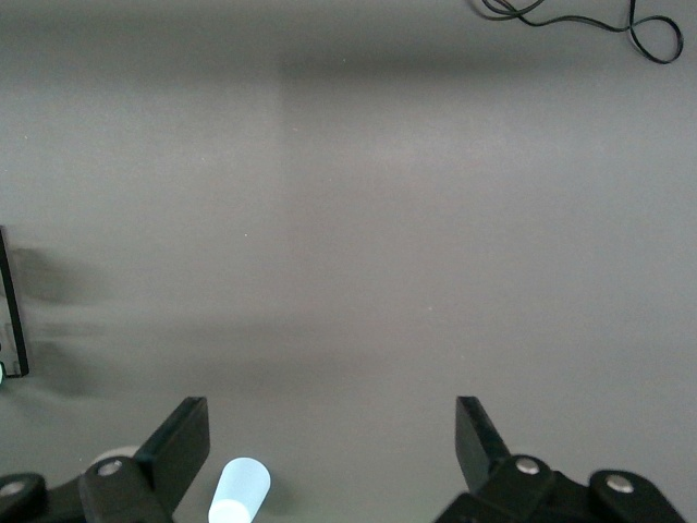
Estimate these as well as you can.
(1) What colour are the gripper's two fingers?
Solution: The gripper's fingers are black.
(2) Looking at this photo, what's the depth of the spot near (240, 494)?
Solution: 571 millimetres.
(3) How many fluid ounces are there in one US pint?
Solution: 16 fluid ounces
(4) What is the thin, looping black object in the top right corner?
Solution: A cable
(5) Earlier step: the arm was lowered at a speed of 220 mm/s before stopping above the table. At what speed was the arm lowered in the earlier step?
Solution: The arm was lowered at 220 mm/s.
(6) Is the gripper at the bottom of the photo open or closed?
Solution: Open
